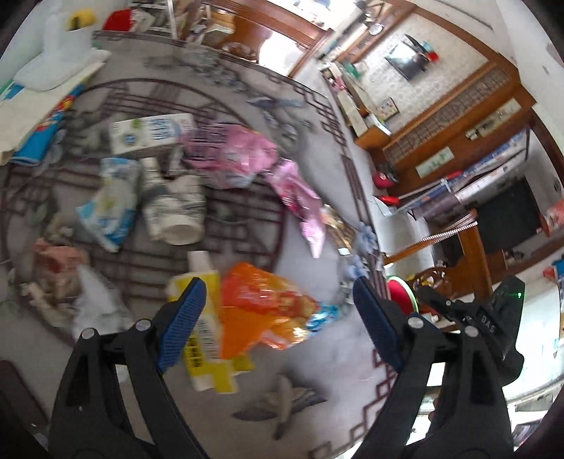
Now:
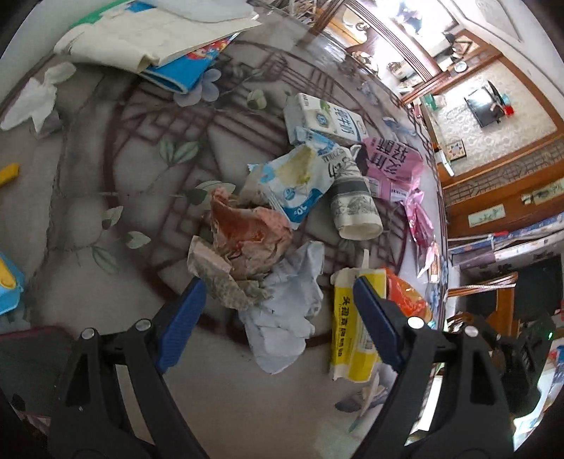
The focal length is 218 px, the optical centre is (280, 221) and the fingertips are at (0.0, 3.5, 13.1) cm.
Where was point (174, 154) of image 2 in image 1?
[34, 218]
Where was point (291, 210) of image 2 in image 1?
[109, 235]
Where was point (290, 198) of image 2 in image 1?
[105, 225]
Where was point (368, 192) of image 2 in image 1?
[169, 194]
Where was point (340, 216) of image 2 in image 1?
[148, 227]
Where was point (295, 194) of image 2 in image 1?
[107, 220]
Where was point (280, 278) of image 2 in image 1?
[80, 297]
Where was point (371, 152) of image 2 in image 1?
[189, 147]
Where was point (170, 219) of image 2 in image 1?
[37, 269]
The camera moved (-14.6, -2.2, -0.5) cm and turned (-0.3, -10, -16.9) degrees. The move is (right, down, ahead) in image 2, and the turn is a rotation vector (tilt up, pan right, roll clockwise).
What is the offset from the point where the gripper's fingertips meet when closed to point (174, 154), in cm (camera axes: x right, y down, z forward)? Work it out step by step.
In image 1: (34, 218)
Lens distortion: too large to triangulate
Depth by eye ≈ 16.8 cm
Right of the camera ≈ -9.3 cm
Down from the camera ≈ -5.8 cm
From the fingertips = (right, down, depth) - fingertips = (-9.3, -5.8, 16.8) - (0.0, 3.5, 13.1) = (-9.3, -9.3, 3.7) cm
Between the fingers? no
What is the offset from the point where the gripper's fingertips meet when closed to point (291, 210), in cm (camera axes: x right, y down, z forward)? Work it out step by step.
In image 1: (109, 235)
Lens distortion: too large to triangulate
Depth by eye ≈ 19.9 cm
Right of the camera = (x - centre x) · depth / focal length = (291 - 280) · 19.9 / 218 = 1.0 cm
Down from the camera = (y - centre y) · depth / focal length = (210 - 221) · 19.9 / 218 = -1.0 cm
From the fingertips = (right, down, depth) - fingertips = (1.0, -1.0, 19.9) - (0.0, 3.5, 13.1) = (1.0, -4.5, 6.8) cm
Between the fingers? no
